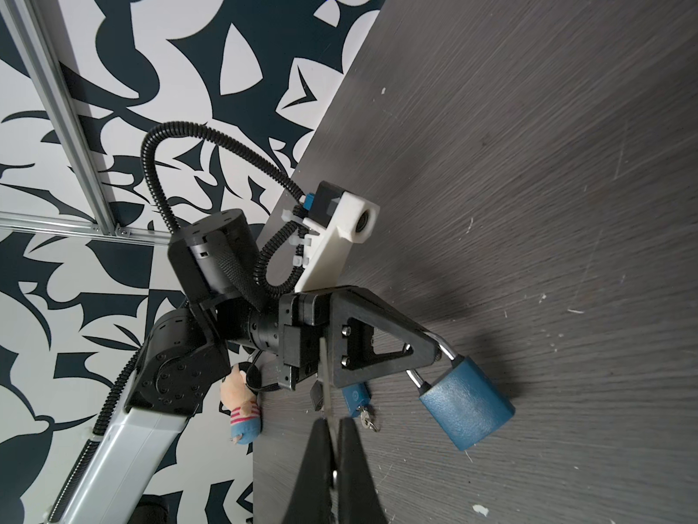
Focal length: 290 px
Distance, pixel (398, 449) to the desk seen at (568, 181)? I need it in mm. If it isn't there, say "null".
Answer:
Roughly 252 mm
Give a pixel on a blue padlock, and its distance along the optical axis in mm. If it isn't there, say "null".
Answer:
(466, 404), 193 mm
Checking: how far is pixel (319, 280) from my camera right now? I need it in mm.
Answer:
Roughly 237 mm
